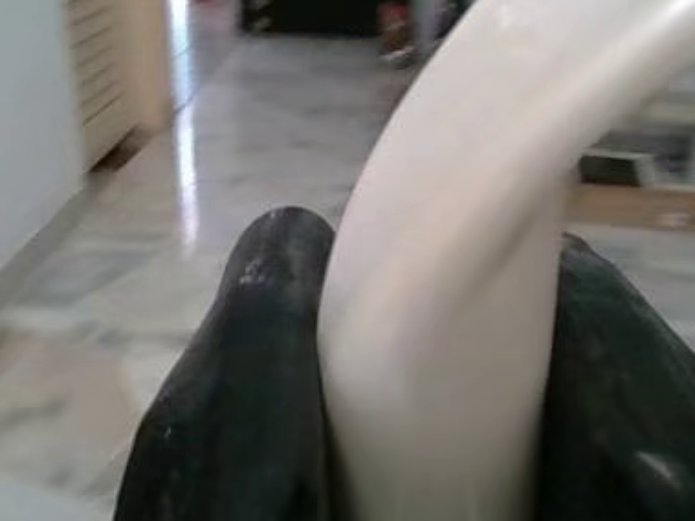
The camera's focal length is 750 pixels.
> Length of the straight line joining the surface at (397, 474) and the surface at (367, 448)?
0.3 centimeters
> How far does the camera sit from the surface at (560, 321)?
6.7 centimeters
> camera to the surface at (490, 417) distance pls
6.1 centimeters
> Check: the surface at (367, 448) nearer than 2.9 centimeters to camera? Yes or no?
no
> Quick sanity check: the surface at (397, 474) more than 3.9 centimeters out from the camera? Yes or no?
yes
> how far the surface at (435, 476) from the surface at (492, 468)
0.5 centimeters
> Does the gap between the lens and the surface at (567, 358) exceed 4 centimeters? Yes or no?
yes
